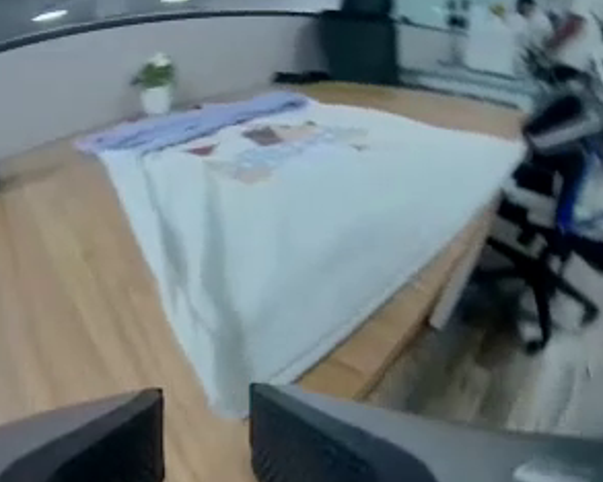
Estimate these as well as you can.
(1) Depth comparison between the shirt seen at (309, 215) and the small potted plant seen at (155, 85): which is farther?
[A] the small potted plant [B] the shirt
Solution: A
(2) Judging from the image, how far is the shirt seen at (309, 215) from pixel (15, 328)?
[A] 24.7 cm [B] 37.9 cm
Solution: A
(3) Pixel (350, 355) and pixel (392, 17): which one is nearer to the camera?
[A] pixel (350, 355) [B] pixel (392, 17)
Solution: A
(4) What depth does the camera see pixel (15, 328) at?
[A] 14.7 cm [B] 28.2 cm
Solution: A
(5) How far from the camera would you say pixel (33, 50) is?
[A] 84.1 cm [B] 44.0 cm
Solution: B
